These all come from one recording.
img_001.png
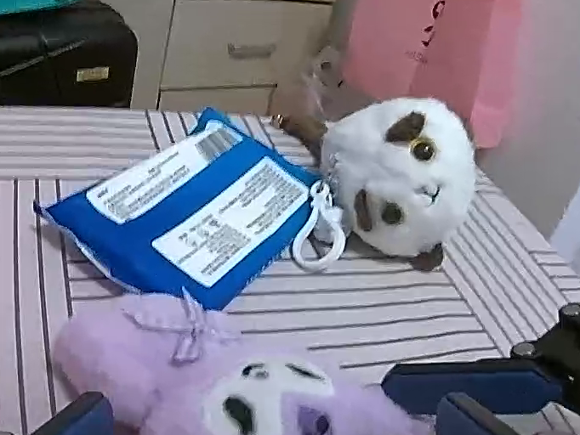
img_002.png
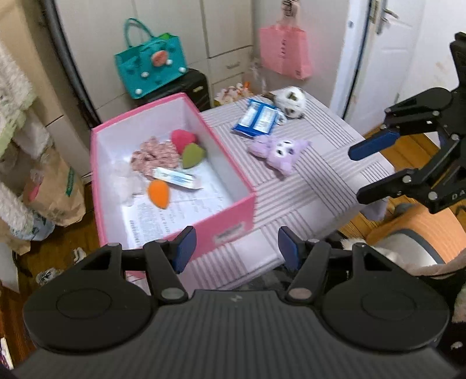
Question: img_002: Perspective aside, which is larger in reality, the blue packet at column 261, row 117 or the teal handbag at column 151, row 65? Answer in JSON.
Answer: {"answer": "teal handbag"}

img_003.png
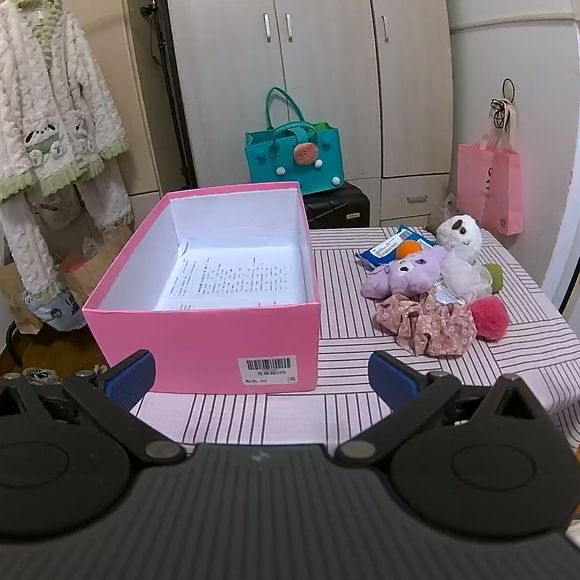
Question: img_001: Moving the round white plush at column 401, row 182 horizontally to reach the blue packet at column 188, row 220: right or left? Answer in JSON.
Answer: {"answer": "left"}

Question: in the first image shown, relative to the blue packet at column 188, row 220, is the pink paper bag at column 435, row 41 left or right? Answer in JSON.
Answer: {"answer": "right"}

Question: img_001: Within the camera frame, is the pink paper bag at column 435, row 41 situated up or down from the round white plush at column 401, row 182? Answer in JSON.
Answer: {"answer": "up"}

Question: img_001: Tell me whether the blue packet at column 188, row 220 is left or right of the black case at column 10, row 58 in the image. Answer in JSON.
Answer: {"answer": "right"}

